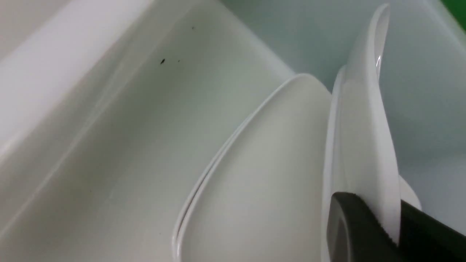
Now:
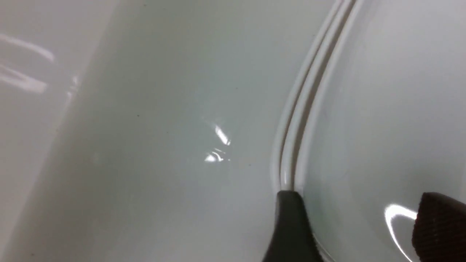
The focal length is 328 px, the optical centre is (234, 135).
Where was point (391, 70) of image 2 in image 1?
[259, 181]
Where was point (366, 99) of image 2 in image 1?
[241, 197]
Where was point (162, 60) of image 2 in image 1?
[114, 156]
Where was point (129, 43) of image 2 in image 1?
[94, 143]
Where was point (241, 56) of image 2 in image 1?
[166, 159]
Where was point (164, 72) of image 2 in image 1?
[113, 164]
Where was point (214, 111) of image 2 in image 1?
[142, 193]
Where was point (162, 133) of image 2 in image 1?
[103, 204]
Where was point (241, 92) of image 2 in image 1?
[162, 183]
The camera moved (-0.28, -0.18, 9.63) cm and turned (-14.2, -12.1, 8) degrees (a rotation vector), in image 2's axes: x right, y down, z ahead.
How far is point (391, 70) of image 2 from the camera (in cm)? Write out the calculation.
Same point in image 1: (259, 181)
Lens distortion: small
Without the rotation = (259, 181) rotated by (14.2, 12.1, -8) degrees = (332, 90)
Disparity in x = 332 − 391 = -59 px
Pixels from centre = 332 − 234 = 98 px
Depth = (focal length × move right − pixels from centre × move ahead) / disparity = (328 × (-0.28) − 98 × 9.63) / (-59) = (-91.84 − 943.74) / (-59) = -1035.58 / (-59) = 17.6 cm
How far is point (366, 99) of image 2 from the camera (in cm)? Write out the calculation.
Same point in image 1: (241, 197)
Lens distortion: small
Without the rotation = (241, 197) rotated by (14.2, 12.1, -8) degrees = (314, 109)
Disparity in x = 314 − 366 = -52 px
Pixels from centre = 314 − 234 = 80 px
Depth = (focal length × move right − pixels from centre × move ahead) / disparity = (328 × (-0.28) − 80 × 9.63) / (-52) = (-91.84 − 770.4) / (-52) = -862.24 / (-52) = 16.6 cm
